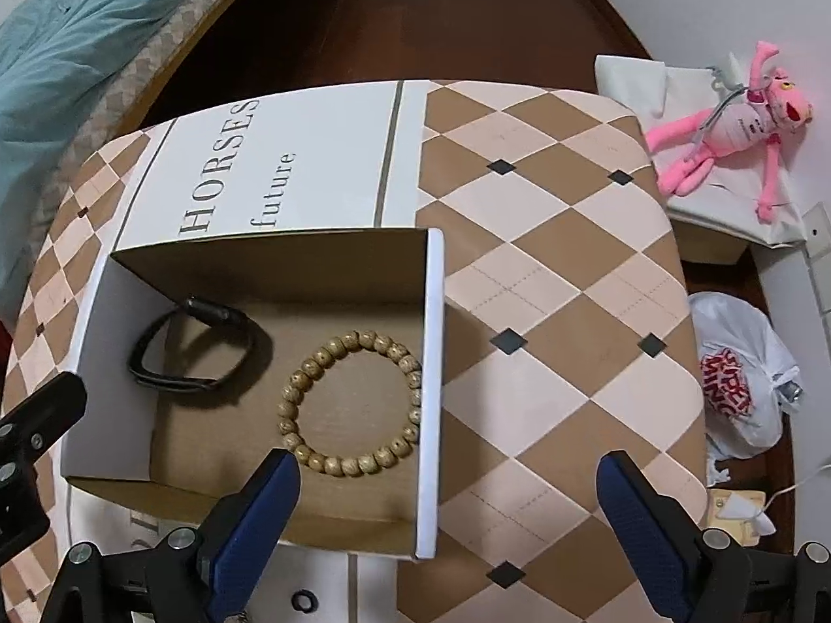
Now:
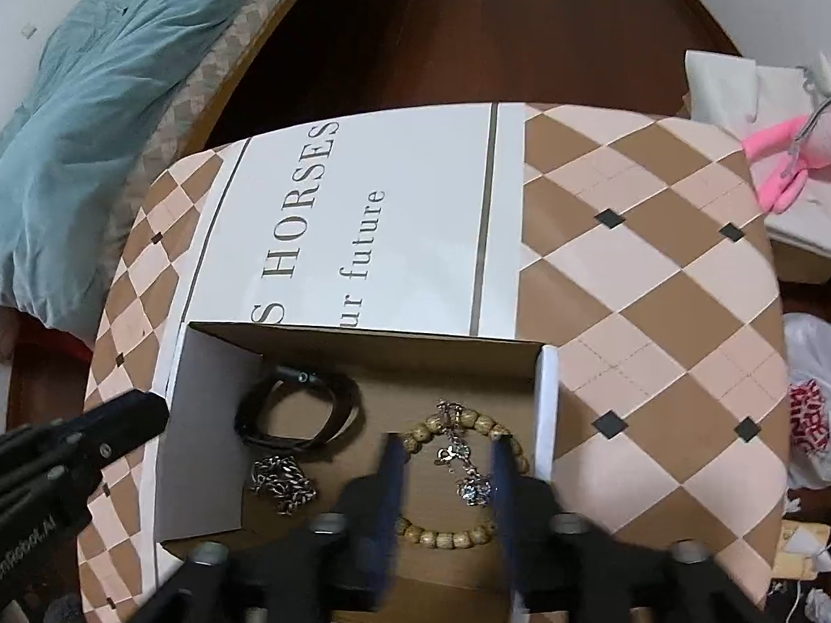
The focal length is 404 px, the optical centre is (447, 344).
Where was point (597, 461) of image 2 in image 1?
[498, 377]
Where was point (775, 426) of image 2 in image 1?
[681, 344]
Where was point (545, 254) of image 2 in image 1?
[439, 196]
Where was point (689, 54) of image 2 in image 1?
[599, 58]
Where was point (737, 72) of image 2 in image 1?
[646, 72]
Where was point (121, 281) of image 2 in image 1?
[46, 256]
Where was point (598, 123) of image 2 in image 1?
[495, 93]
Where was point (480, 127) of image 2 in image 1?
[385, 98]
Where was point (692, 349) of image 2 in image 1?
[586, 273]
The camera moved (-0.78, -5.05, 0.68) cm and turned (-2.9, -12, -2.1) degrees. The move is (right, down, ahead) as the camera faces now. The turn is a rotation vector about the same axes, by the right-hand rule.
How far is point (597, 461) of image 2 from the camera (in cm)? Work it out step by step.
Same point in image 1: (498, 377)
Lens distortion: too large to triangulate
Depth by eye ≈ 18.6 cm
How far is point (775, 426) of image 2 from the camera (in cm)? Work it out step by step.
Same point in image 1: (681, 344)
Lens distortion: too large to triangulate
Depth by eye ≈ 16.6 cm
